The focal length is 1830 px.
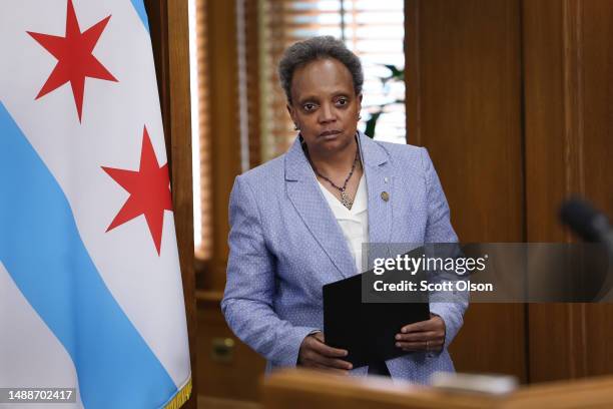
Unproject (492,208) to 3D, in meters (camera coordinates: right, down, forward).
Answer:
(0.64, 0.01, 6.35)

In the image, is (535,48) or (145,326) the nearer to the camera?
(145,326)

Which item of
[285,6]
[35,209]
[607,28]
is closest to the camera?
[35,209]

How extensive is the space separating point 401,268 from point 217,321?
17.3ft

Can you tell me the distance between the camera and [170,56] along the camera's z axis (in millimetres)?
5312

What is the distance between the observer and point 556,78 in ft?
19.4

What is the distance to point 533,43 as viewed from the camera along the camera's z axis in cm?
604

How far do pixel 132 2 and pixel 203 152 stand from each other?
201 inches

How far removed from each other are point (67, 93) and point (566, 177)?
6.48ft

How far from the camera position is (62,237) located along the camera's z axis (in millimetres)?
4418

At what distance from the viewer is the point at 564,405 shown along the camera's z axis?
2.06 meters

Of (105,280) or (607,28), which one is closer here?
(105,280)

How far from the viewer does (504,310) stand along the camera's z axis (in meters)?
6.32

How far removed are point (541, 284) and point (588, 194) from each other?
367 millimetres

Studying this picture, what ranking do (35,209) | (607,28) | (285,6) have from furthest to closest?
(285,6) > (607,28) > (35,209)

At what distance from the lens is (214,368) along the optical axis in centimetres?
967

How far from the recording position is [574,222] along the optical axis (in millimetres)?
2072

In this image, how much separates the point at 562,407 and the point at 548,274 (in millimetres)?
3918

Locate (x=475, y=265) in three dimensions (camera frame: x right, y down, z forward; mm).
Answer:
(538, 193, 5844)

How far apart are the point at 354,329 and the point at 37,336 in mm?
778

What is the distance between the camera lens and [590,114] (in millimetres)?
5766

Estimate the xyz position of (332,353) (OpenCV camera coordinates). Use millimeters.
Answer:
(58, 340, 4187)
